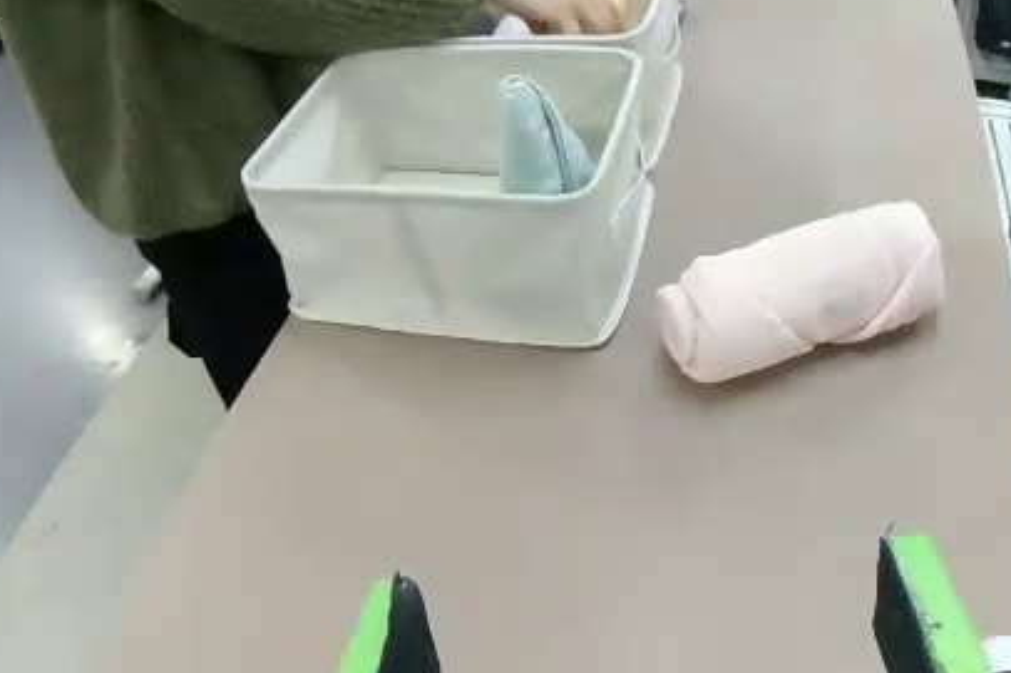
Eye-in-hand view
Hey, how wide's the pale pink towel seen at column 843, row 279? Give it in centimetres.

8.5 centimetres

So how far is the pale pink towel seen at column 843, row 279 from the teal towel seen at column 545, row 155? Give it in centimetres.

22.7 centimetres

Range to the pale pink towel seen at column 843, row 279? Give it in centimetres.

61.4 centimetres

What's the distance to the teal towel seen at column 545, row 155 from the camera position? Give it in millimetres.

600 millimetres

